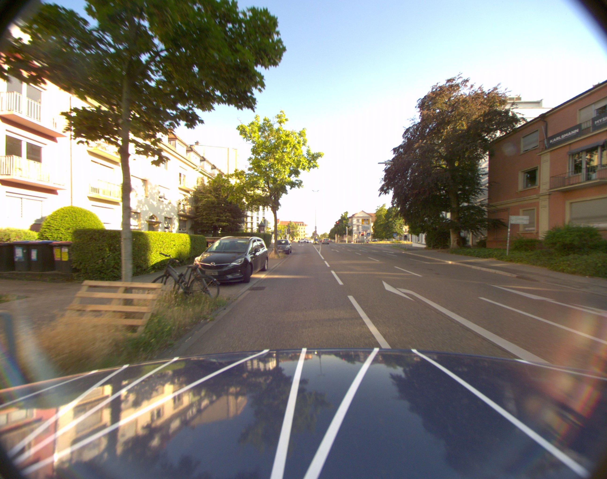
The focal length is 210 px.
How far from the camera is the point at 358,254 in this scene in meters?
21.7

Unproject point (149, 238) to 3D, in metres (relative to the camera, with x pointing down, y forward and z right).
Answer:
(-0.14, 8.71, -6.35)

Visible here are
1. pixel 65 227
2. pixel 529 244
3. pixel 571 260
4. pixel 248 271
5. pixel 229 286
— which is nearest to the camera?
pixel 229 286

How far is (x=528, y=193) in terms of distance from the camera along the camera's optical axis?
1821cm

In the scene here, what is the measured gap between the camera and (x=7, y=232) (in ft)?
30.6

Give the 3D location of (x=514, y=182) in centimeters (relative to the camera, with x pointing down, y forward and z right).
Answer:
(-540, 1947, 1916)

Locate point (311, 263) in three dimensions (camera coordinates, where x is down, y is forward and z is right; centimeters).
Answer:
(144, 1433, 47)

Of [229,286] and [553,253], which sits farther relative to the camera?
[553,253]

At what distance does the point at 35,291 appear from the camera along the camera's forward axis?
6416 millimetres

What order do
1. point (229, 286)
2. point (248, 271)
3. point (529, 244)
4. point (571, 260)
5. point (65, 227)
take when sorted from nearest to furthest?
point (229, 286)
point (248, 271)
point (571, 260)
point (65, 227)
point (529, 244)

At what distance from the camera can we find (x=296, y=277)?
9.32 m

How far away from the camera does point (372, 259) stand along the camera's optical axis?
54.1 ft

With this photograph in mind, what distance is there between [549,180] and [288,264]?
20442mm

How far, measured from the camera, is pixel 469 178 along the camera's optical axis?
1714 cm

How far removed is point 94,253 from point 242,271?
15.5ft

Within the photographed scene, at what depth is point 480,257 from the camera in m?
16.8

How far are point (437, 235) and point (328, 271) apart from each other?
26.0m

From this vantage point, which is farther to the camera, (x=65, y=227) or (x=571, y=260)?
(x=65, y=227)

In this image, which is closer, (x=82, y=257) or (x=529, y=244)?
(x=82, y=257)

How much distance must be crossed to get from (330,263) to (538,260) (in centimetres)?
1157

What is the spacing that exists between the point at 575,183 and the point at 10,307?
2741 centimetres

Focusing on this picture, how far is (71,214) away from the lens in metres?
11.1

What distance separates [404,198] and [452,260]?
8.51 m
